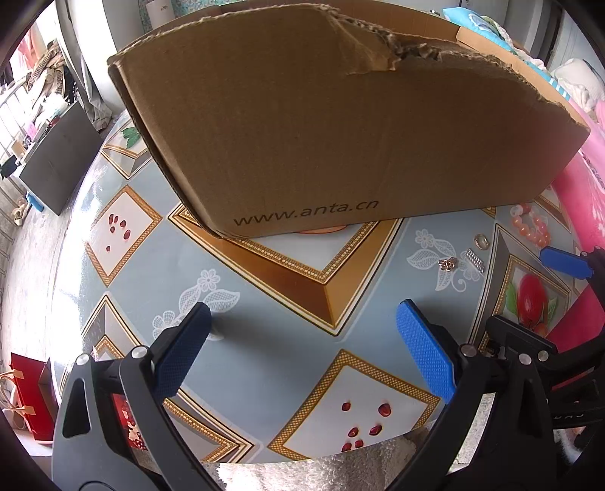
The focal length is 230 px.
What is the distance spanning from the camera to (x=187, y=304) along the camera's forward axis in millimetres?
116

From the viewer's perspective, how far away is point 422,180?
0.105 meters

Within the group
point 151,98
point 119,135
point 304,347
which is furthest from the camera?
point 119,135

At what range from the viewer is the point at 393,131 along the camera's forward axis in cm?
7.4

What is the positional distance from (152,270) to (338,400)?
133 mm

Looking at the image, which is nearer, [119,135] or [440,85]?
[440,85]

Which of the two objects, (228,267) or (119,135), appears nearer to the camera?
(228,267)

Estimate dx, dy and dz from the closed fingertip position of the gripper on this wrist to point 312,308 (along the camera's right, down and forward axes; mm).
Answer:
(5, 0, -14)

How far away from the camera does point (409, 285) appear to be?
121 mm

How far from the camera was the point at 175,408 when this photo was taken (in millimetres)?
87

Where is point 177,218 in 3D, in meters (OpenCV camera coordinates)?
(-0.087, -0.015, 0.143)

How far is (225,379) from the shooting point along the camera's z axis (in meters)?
0.098

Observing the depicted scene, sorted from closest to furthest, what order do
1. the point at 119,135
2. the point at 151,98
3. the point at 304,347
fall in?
the point at 151,98, the point at 304,347, the point at 119,135

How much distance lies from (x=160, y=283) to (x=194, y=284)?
25 mm

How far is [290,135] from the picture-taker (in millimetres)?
72

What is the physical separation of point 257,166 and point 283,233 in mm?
56

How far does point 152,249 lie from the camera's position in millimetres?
132

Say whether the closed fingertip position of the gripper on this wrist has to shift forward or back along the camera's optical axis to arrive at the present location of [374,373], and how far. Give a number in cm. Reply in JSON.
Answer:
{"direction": "back", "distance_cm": 3.1}

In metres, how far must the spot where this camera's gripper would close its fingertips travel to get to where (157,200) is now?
0.131

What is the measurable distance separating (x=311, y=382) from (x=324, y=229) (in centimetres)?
8.6

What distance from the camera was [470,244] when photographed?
0.131 metres

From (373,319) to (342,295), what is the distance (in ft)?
0.069

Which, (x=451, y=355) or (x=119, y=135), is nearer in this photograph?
(x=451, y=355)

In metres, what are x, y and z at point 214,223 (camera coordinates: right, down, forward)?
(-0.046, -0.009, 0.114)

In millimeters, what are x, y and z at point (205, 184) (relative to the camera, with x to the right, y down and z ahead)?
(-40, -23, 87)

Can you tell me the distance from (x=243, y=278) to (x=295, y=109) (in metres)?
0.092

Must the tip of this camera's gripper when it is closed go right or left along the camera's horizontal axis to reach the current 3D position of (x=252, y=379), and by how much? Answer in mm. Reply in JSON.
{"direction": "left", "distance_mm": 25}
